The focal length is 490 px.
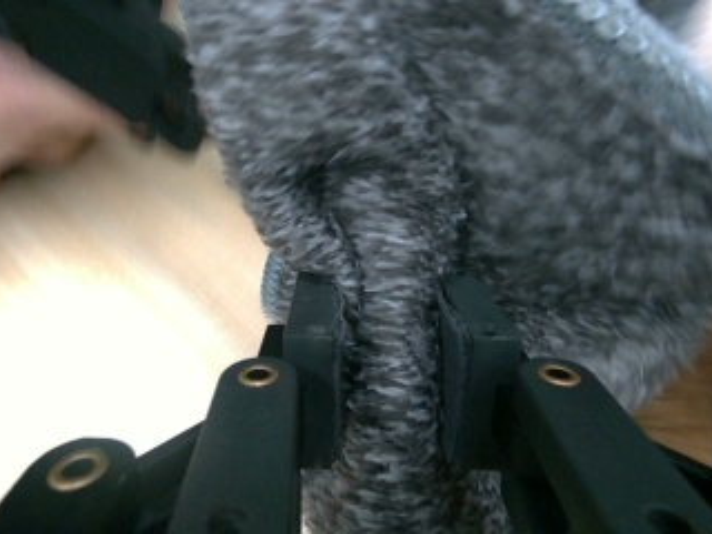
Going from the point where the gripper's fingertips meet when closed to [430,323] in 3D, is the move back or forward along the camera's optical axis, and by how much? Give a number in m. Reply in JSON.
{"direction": "back", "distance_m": 0.024}

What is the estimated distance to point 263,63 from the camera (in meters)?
0.082

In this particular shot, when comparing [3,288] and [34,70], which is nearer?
[34,70]

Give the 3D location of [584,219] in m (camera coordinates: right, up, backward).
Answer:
(0.050, 0.011, -0.108)

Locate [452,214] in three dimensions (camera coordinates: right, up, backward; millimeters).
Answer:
(19, 10, -95)

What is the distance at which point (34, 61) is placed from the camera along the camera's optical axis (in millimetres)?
135

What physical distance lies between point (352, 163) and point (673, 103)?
0.221 ft

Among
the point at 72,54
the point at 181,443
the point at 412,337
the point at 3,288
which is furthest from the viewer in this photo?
the point at 3,288

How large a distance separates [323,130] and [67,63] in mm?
97

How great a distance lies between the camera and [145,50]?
12.8cm

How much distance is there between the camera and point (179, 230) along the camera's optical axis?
0.197 m

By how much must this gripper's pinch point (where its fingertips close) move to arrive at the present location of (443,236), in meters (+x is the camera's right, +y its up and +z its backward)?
(0.012, 0.012, 0.018)

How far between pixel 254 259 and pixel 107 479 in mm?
141

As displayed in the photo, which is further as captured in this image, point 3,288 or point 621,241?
point 3,288

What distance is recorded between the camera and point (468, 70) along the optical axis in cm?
9.2

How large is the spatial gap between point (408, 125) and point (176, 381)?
13.3 centimetres

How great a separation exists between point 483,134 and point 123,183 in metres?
0.168

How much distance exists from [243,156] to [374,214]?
2.6cm

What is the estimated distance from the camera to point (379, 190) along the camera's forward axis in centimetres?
9.1

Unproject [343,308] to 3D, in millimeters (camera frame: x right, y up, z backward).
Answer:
(-2, -7, -87)

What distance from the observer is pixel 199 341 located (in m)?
0.180

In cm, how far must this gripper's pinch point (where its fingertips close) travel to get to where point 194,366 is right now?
9.6

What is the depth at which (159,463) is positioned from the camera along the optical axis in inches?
2.47

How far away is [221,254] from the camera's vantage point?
19.3 cm

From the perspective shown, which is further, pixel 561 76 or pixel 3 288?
pixel 3 288

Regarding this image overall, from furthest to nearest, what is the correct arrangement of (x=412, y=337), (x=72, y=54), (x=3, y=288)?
1. (x=3, y=288)
2. (x=72, y=54)
3. (x=412, y=337)

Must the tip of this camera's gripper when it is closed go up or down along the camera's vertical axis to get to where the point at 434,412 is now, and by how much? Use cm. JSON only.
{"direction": "down", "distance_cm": 1.9}
